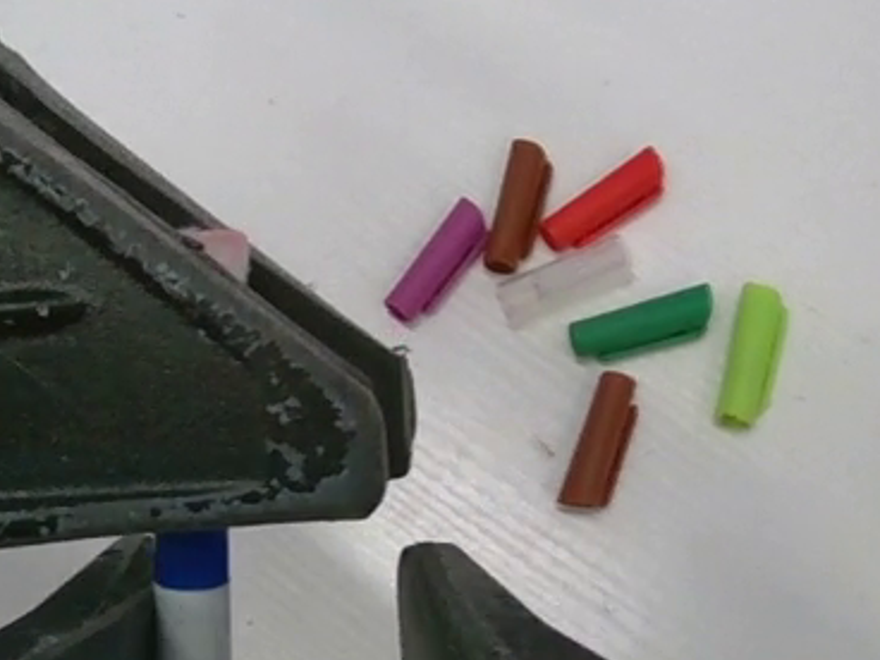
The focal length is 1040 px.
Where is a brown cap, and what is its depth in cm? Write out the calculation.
Pixel: (613, 412)
Edge pixels: (582, 507), (627, 376)
Size in the image = sqrt((627 - 582)^2 + (507 - 376)^2) = 139 px
True size: about 4.1 cm
Depth = focal length * true size / size in the image = 1040 * 4.1 / 139 = 30.7 cm
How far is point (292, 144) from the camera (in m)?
0.345
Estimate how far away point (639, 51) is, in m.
0.332
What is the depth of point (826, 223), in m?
0.308
